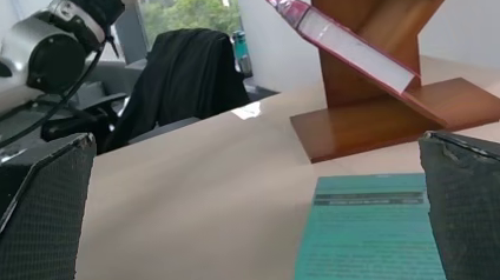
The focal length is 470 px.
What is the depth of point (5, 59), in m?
0.46
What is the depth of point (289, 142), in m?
0.68
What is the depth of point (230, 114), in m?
0.84
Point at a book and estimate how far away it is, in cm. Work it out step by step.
Position in the image: (331, 41)
Edge pixels: (328, 52), (344, 27)
Apparent size = √((344 − 328)² + (52 − 27)²) = 30 px
Real size ≈ 3.1 cm
Distance from the camera = focal length × real size / apparent size = 470 × 3.1 / 30 = 48.6 cm
